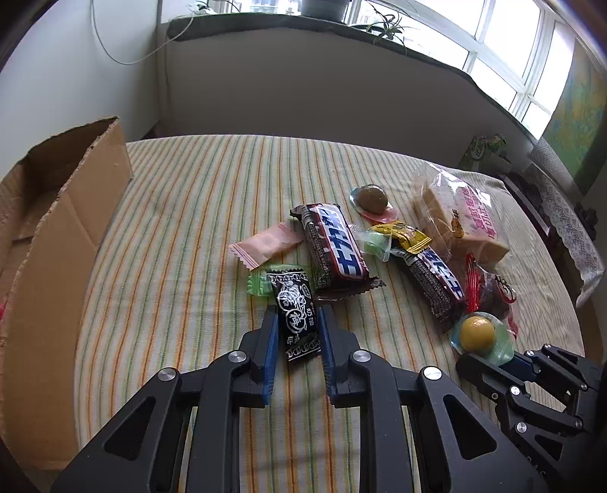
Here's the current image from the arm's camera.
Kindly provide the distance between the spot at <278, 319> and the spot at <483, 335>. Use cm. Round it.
13 centimeters.
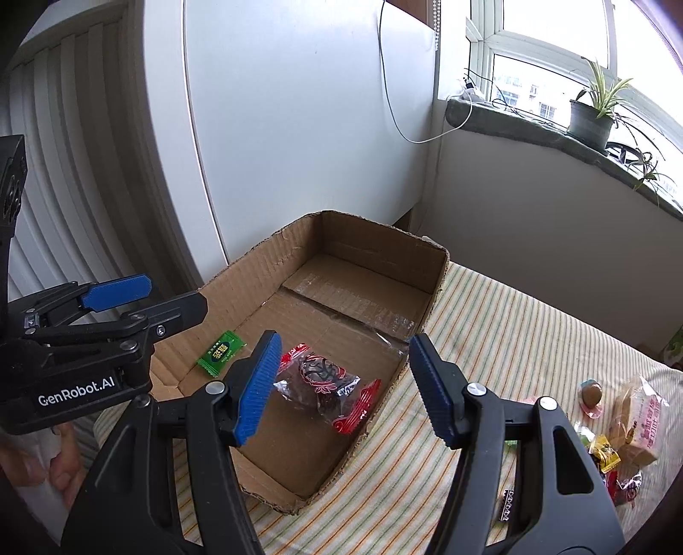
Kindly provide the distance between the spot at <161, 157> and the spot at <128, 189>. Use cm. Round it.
14 centimeters.
